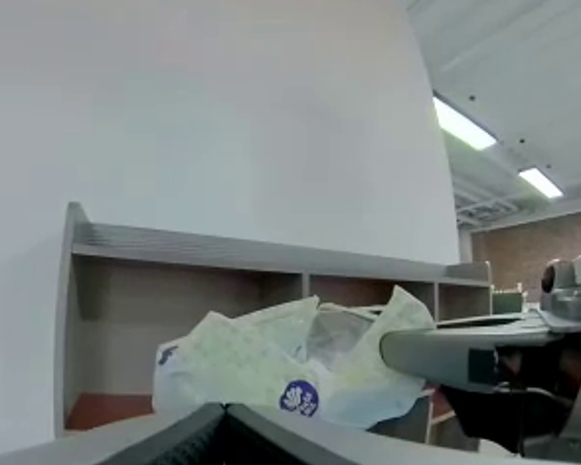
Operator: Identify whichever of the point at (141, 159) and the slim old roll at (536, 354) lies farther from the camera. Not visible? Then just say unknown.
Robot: unknown
Operator: Point to the pack, then give the depth in inches. Not visible? Then just say unknown.
Robot: (279, 367), 5.7in
Operator: How far away does the point at (240, 289) sit from the point where this was shot in inches?
Robot: 19.8in
